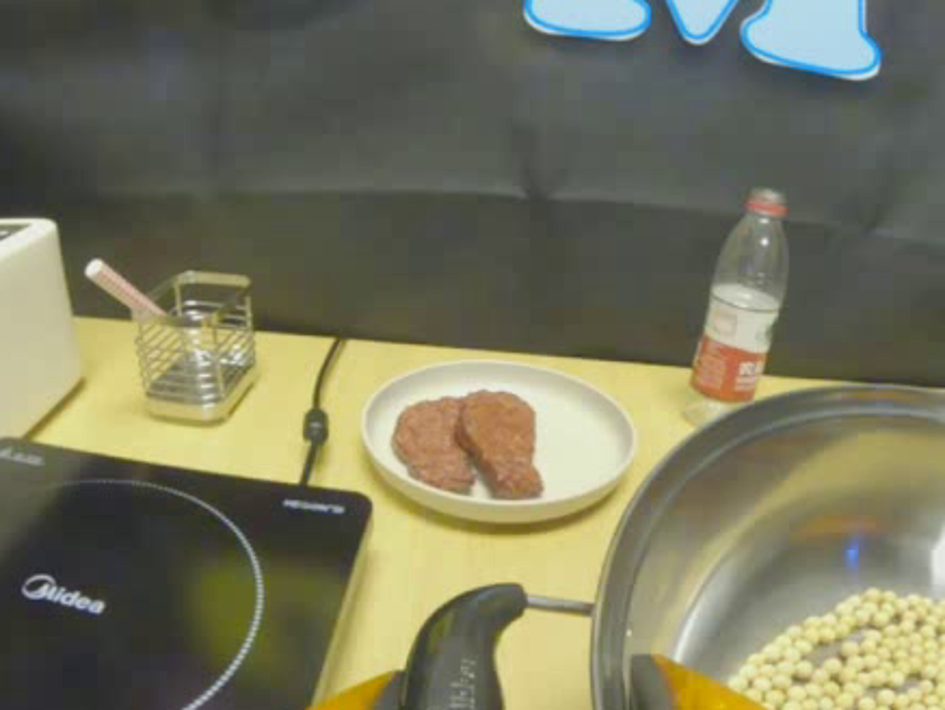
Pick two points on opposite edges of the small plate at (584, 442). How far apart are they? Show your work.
Physical size ≈ 21.7 cm
Edges: (365, 434), (635, 450)
Size in the image = √((635 - 365)² + (450 - 434)²) = 270 px
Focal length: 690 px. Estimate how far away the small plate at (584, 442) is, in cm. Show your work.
Distance = focal length × physical size / size in the image = 690 × 21.7 / 270 = 55.5 cm
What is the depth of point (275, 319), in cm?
71.8
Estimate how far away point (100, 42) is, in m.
0.550
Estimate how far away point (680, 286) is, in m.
0.706
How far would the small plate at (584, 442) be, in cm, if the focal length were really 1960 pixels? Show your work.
Distance = focal length × physical size / size in the image = 1960 × 21.7 / 270 = 157.5 cm
